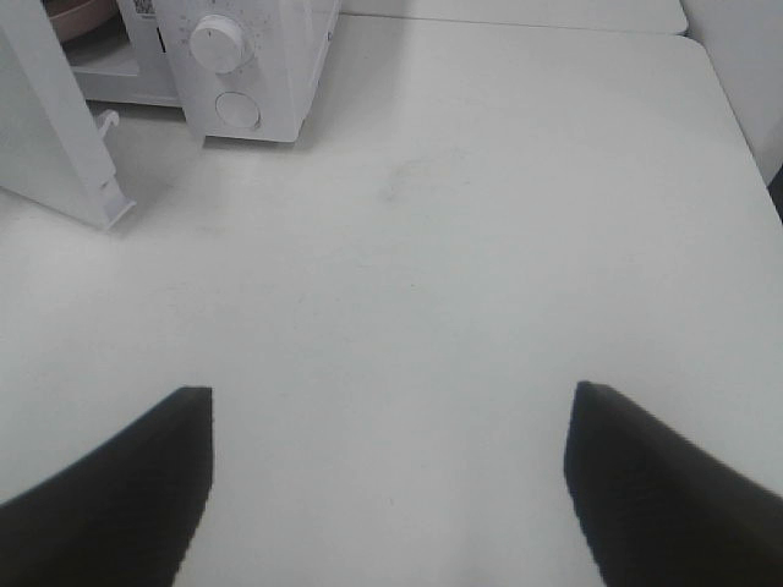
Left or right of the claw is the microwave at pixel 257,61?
From what I can see, left.
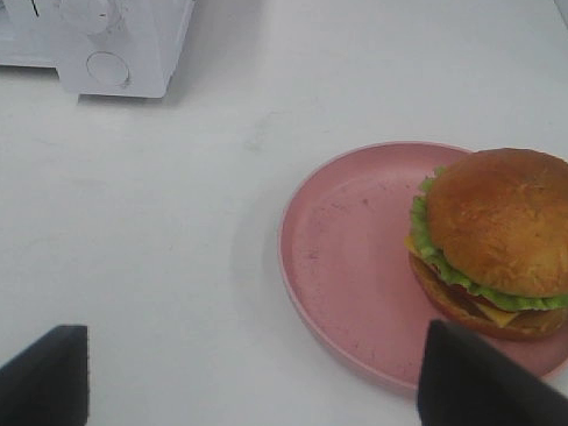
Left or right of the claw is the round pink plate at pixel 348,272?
From what I can see, right.
